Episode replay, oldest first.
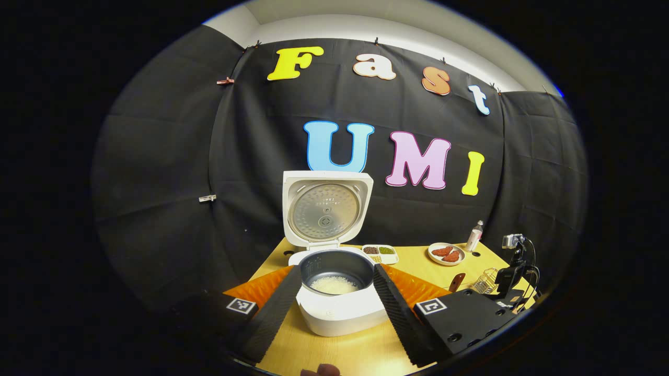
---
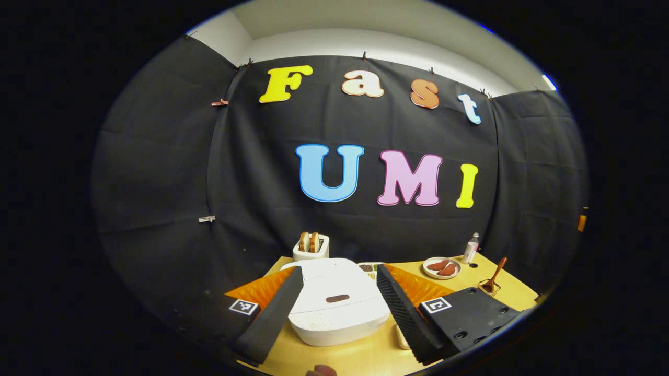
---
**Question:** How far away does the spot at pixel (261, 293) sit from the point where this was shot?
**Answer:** 0.082 m

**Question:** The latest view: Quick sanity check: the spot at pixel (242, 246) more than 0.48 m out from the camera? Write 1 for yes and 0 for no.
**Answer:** 1

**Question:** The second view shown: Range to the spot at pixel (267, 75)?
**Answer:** 0.705 m

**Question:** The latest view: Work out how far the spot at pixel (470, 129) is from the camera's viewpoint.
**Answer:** 0.723 m

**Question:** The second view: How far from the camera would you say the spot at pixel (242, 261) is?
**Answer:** 0.826 m

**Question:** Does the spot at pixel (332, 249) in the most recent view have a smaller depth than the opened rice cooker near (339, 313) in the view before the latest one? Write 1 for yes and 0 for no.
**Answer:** 0

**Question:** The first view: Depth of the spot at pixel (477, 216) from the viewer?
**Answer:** 0.816 m

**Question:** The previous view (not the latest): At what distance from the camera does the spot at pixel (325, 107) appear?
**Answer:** 0.702 m

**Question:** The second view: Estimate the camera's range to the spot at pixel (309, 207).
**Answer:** 0.814 m

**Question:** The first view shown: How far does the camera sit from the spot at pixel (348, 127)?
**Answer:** 0.727 m

